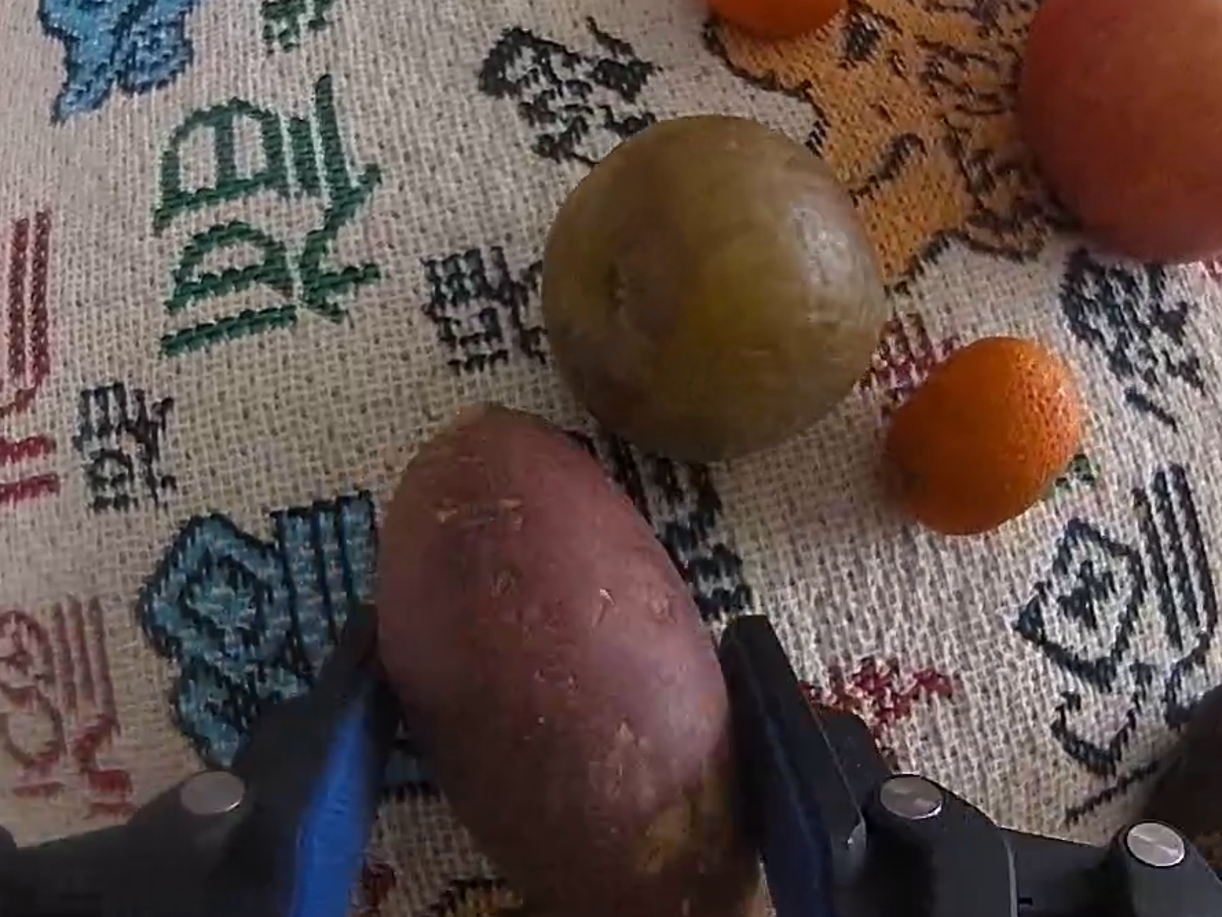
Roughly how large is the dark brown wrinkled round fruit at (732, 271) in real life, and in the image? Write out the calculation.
Actual size ≈ 4.5 cm
Edge pixels: (577, 395), (839, 186)
Size in the image = √((839 − 577)² + (395 − 186)²) = 335 px
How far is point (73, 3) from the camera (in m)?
0.169
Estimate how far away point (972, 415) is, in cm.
11.1
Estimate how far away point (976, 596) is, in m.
0.128
